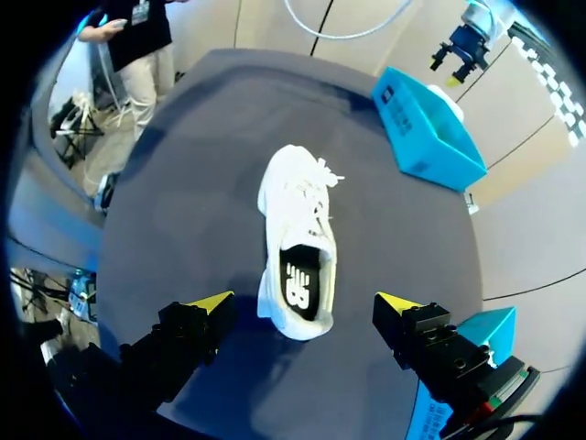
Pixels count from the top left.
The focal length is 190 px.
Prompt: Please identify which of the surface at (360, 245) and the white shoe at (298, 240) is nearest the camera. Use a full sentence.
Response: Of the surface at (360, 245) and the white shoe at (298, 240), the one in front from the camera's view is the white shoe at (298, 240).

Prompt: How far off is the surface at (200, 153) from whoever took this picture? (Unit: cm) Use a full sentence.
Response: Along the camera's viewing axis, the surface at (200, 153) is 31.3 centimeters out.

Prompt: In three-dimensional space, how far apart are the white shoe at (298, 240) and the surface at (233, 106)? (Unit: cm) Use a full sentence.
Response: The white shoe at (298, 240) and the surface at (233, 106) sit about 38.8 centimeters from each other.

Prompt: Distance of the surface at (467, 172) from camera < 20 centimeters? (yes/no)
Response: No

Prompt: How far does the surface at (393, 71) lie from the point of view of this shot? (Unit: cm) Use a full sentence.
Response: The estimated depth of the surface at (393, 71) from the camera is 41.5 centimeters.

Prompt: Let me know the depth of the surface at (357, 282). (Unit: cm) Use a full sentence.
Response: The camera is separated from the surface at (357, 282) by 30.8 centimeters.

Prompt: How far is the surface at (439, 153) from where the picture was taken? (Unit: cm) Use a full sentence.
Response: The z-distance from the camera to the surface at (439, 153) is 34.4 centimeters.

